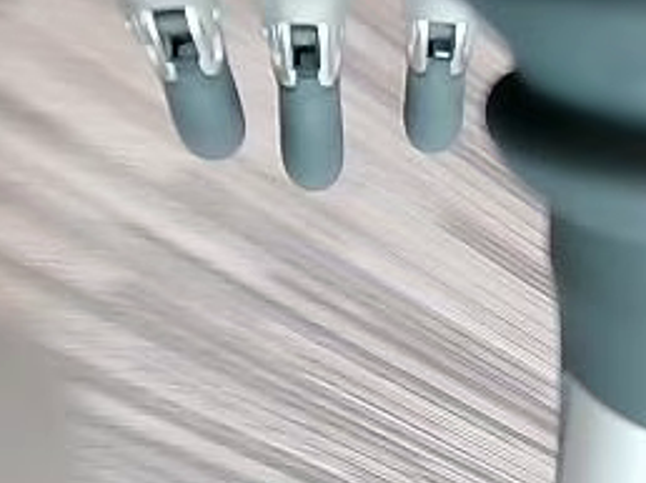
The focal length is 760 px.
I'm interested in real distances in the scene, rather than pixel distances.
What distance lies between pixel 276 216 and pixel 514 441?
11.56 inches

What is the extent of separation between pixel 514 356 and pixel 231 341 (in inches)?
10.49

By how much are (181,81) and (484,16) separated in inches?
5.44

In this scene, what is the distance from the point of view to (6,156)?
53.8 cm

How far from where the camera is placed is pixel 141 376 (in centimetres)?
54.0

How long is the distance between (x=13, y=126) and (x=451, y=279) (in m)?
0.357

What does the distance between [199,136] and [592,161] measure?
163 mm

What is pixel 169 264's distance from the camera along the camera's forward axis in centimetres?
56.6

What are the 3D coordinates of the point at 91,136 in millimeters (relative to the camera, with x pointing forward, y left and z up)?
(563, 161, 71)

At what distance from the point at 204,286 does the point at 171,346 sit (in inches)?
2.00

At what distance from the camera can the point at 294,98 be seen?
188 mm

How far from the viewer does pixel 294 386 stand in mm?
584

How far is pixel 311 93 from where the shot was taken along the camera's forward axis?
187 millimetres

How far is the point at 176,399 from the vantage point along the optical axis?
54.6 centimetres

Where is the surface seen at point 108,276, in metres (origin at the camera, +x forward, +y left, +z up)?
(0.546, 0.149, -0.027)

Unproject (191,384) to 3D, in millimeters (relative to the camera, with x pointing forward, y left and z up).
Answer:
(553, 96, -105)

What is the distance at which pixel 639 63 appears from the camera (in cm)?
4.6

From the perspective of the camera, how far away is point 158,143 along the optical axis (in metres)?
0.581
